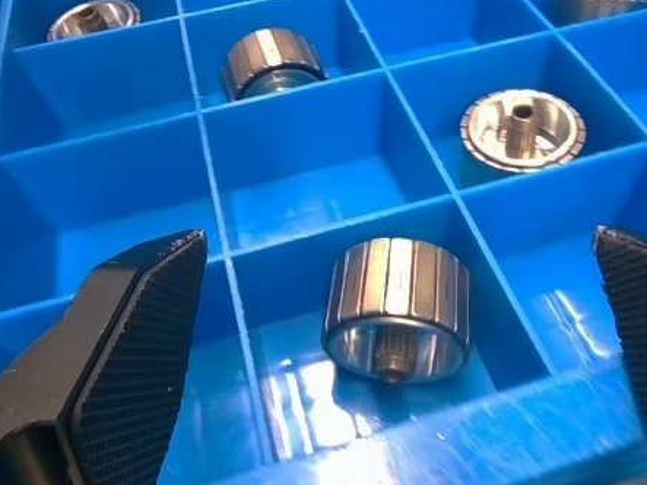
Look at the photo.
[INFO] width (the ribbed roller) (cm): 3.3
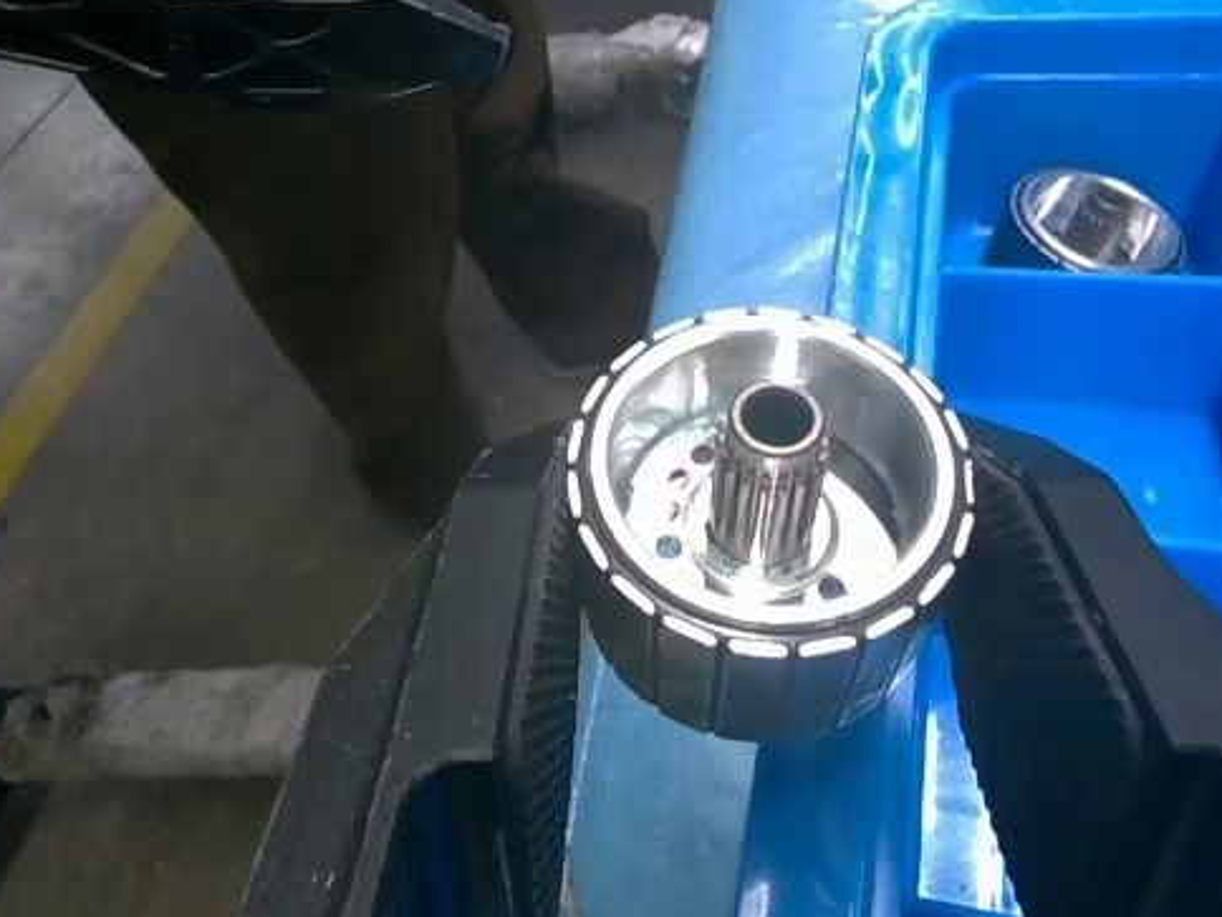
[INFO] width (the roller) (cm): 3.3
